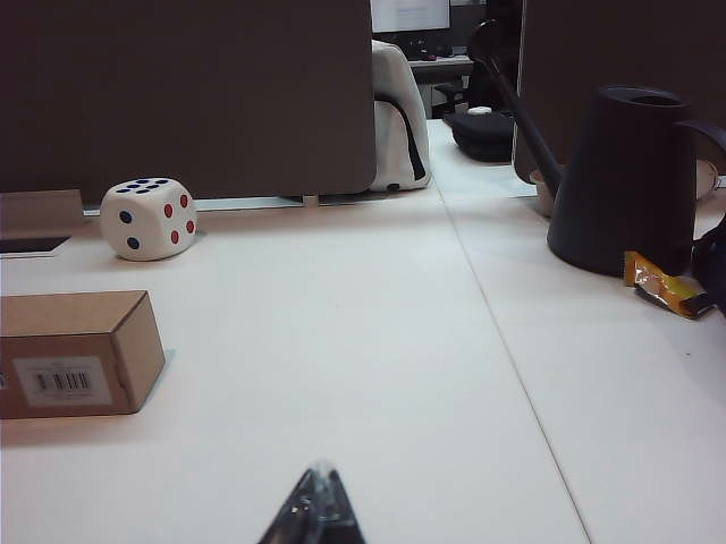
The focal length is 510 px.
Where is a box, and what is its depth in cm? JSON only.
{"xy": [73, 351], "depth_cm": 34.5}
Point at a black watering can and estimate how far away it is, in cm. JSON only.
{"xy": [629, 180], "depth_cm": 49.0}
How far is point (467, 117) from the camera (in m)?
1.028
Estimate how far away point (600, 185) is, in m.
0.506
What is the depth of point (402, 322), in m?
0.462
